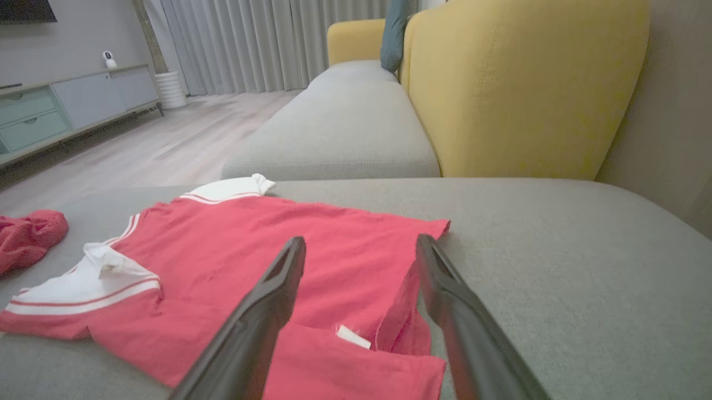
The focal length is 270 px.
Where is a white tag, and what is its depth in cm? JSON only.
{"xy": [345, 332], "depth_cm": 20.5}
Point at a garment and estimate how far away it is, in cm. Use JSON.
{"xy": [152, 290], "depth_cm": 26.0}
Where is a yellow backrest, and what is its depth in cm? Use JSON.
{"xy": [520, 70], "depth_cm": 46.2}
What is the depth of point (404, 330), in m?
0.211
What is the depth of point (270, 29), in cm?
321.7
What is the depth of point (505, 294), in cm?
25.4
